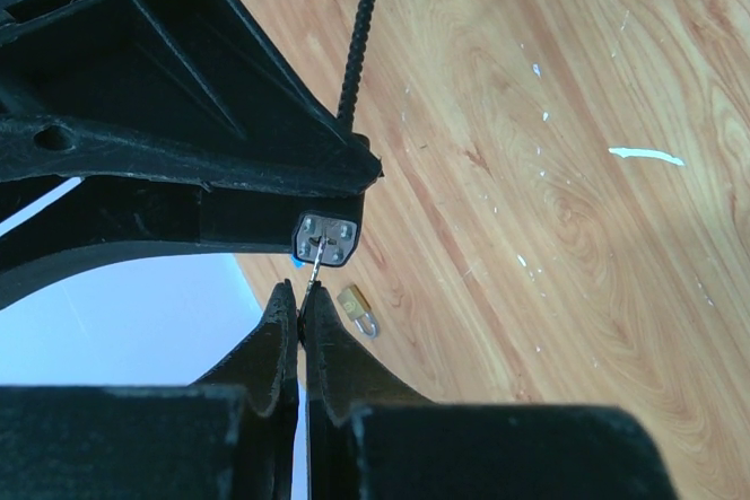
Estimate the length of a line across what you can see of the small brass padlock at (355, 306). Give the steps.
Actual size ≈ 6.0 cm
Opposite edges: (344, 289), (375, 336)
Size in pixels = √((375 - 344)² + (336 - 289)²) = 56 px
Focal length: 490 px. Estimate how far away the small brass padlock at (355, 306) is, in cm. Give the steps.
Distance = focal length · actual size / size in pixels = 490 · 6.0 / 56 = 52.5 cm
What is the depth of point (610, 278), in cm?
28.3
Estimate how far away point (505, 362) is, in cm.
38.0
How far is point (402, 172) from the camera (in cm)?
38.8
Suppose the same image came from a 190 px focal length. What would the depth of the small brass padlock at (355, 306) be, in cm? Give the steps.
Distance = focal length · actual size / size in pixels = 190 · 6.0 / 56 = 20.4 cm
